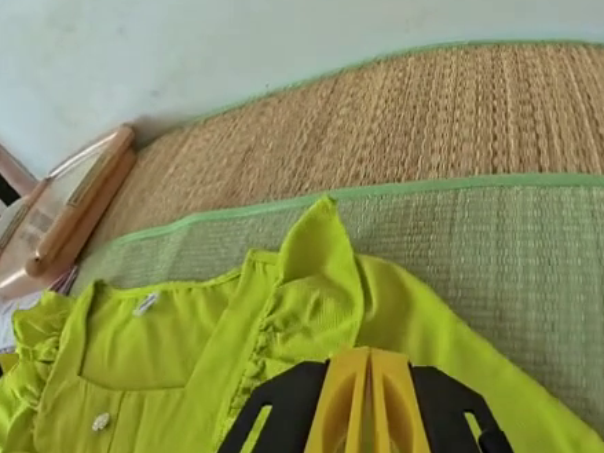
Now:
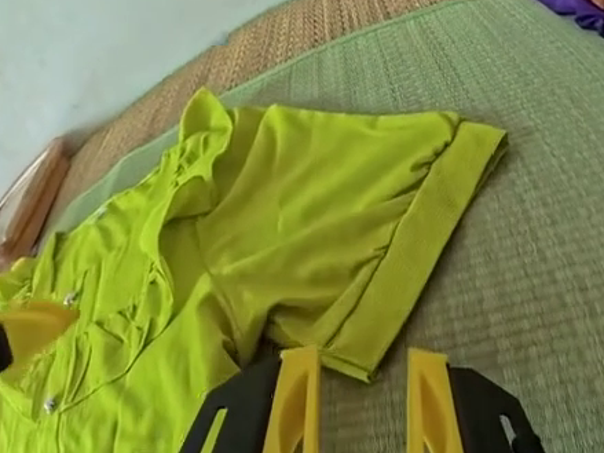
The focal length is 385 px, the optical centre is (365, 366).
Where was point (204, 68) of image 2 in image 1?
[323, 107]
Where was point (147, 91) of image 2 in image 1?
[245, 103]
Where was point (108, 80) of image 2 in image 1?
[199, 74]
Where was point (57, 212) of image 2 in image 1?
[106, 232]
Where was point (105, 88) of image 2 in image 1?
[194, 83]
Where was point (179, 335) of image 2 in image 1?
out of view
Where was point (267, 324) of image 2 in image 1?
out of view
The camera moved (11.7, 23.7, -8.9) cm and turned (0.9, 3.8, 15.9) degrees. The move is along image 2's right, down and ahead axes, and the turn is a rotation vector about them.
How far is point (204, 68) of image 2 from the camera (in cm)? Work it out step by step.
Match in image 1: (323, 107)
Lens distortion: too large to triangulate
Depth ≈ 56.4 cm
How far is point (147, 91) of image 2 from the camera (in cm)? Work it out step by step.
Match in image 1: (245, 103)
Lens distortion: too large to triangulate
Depth ≈ 66.3 cm
